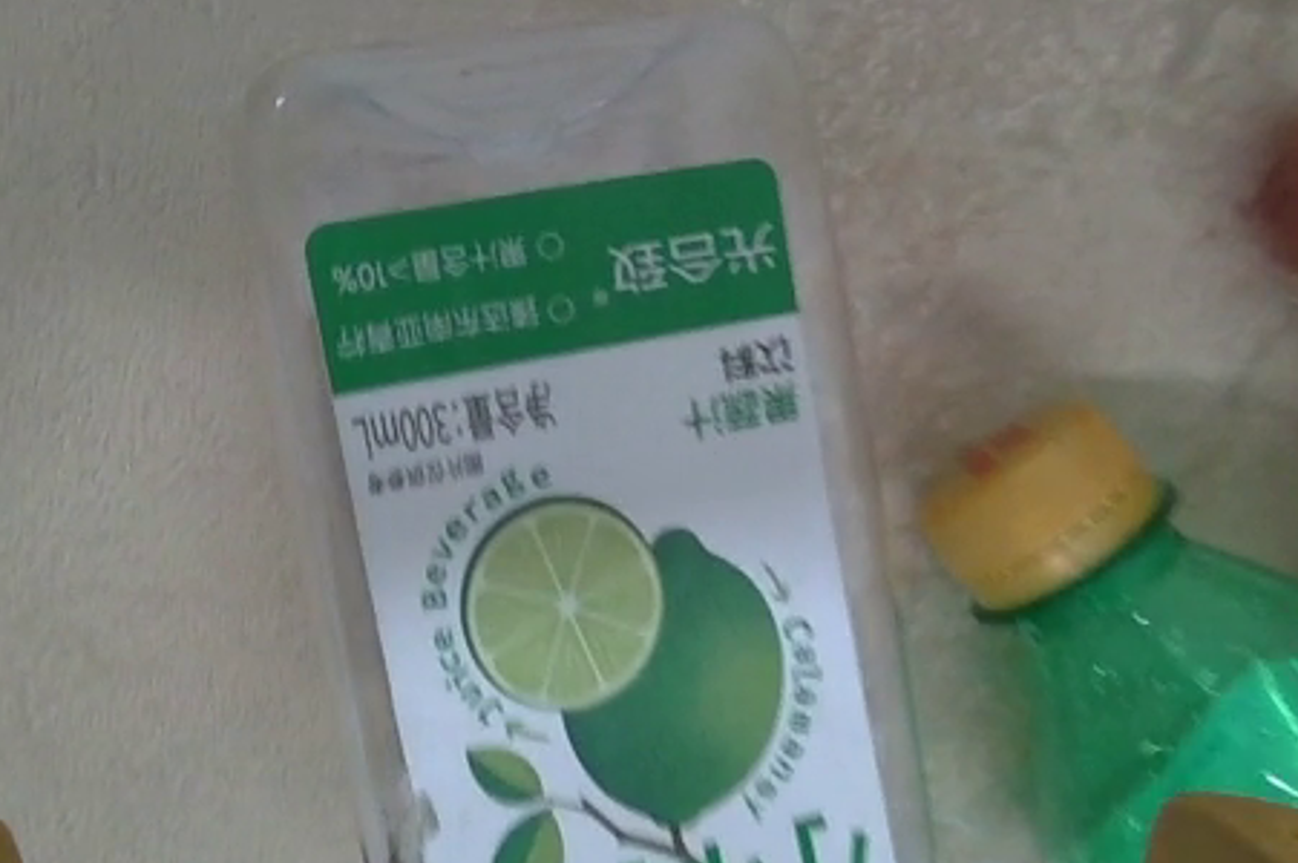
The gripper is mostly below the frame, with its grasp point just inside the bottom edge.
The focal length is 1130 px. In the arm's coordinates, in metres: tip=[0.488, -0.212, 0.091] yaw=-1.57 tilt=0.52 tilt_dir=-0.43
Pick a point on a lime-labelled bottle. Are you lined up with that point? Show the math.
Lime-labelled bottle: at (605, 625)
Where the gripper would land: (514, 768)
Gap right in the image ≈ 0.010 m
Gap up in the image ≈ 0.015 m
Image right, in the arm's axes = (cos(yaw), sin(yaw)) = (cos(-1.57), sin(-1.57)) = (0.001, -1.000)
Image up, in the arm's axes = (-sin(yaw), cos(yaw)) = (1.000, 0.001)
Move = gap right * image right + gap up * image up = 0.010 * (0.001, -1.000) + 0.015 * (1.000, 0.001) = (0.015, -0.010) m
Goal = tip + move = (0.488, -0.212) + (0.015, -0.010) = (0.503, -0.222) m
Distance to move = sqrt(0.015^2 + (-0.010)^2) = 0.018 m
Lined up (within 0.02 m)? 0.018 < 0.02, so yes
